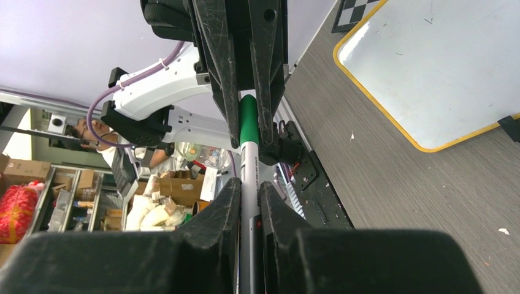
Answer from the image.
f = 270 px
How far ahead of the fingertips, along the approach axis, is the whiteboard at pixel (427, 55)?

20.8 cm

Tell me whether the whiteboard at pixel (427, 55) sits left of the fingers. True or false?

false

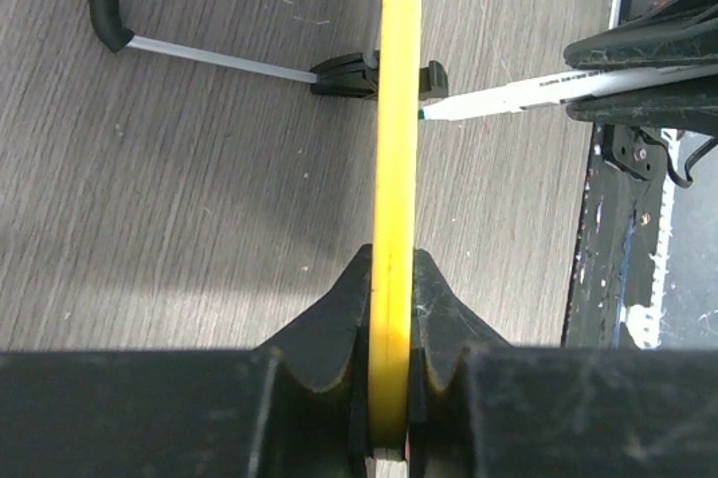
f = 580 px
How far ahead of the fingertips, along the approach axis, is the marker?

6.2 cm

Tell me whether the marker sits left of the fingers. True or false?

false

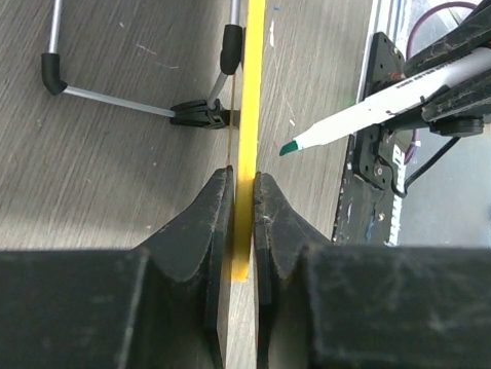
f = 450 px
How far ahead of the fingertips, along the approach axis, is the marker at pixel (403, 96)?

2.2 cm

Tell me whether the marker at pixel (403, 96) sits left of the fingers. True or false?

false

